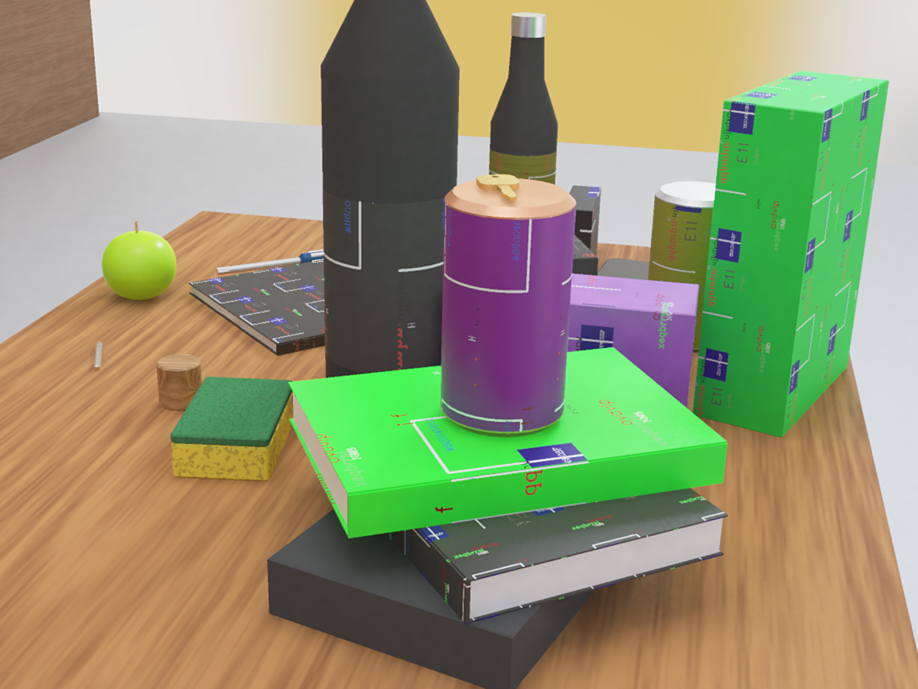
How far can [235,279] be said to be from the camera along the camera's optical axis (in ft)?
3.586

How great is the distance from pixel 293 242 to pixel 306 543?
63.6 cm

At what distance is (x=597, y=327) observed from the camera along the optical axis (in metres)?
0.802

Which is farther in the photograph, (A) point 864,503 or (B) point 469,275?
(A) point 864,503

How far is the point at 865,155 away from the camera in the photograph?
0.871 metres

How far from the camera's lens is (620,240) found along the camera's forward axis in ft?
13.585

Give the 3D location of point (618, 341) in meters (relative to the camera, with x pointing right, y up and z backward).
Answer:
(0.102, 0.002, -0.802)

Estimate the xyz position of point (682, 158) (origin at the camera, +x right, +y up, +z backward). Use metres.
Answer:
(0.940, 0.782, -5.290)

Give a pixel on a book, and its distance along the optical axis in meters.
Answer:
(467, 475), 0.608 meters

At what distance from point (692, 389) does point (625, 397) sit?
9.05 inches

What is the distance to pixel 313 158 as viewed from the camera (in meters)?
5.131

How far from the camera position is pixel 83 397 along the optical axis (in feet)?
2.879

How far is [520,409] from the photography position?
0.640m

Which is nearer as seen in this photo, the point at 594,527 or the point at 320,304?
the point at 594,527

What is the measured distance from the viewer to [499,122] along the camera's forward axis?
109.7cm

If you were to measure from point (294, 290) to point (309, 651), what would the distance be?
507 millimetres

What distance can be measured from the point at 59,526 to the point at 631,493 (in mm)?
323

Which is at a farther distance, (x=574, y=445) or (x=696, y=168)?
(x=696, y=168)
